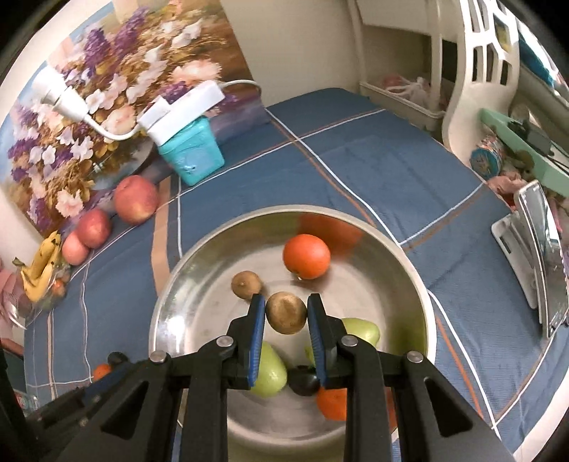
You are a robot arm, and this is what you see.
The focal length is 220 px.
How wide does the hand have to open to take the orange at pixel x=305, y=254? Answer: 37mm, roughly.
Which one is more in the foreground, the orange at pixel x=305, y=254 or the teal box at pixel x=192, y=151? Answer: It's the orange.
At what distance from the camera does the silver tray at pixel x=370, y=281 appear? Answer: I'd say 166mm.
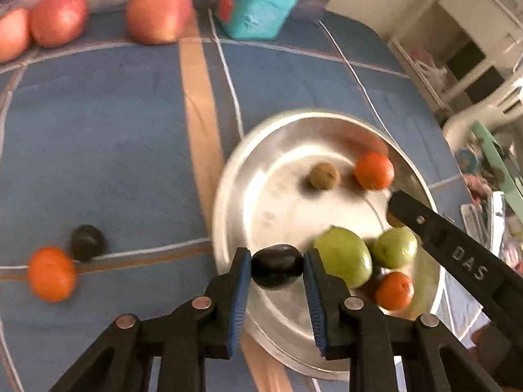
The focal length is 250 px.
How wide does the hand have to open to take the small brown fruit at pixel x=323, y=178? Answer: 25mm, roughly.
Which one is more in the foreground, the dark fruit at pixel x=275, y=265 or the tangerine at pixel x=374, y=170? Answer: It's the dark fruit.
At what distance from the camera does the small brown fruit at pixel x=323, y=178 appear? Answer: I'd say 206mm.
